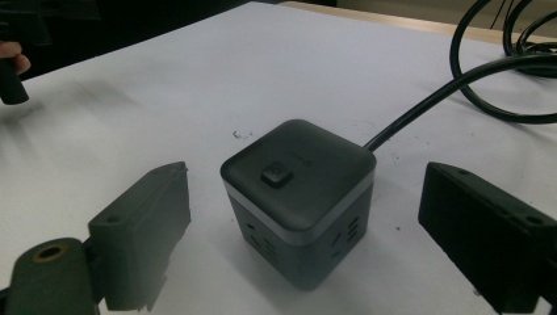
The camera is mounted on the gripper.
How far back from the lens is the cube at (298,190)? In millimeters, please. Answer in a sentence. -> The cube at (298,190) lies at roughly 124 mm from the camera.
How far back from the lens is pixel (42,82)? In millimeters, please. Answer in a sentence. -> Pixel (42,82) lies at roughly 408 mm from the camera.
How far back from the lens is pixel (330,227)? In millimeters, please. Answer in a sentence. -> Pixel (330,227) lies at roughly 124 mm from the camera.
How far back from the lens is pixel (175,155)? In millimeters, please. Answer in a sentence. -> Pixel (175,155) lies at roughly 246 mm from the camera.
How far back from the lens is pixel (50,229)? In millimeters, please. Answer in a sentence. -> Pixel (50,229) lies at roughly 201 mm from the camera.
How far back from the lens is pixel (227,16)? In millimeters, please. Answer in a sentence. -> Pixel (227,16) lies at roughly 554 mm from the camera.
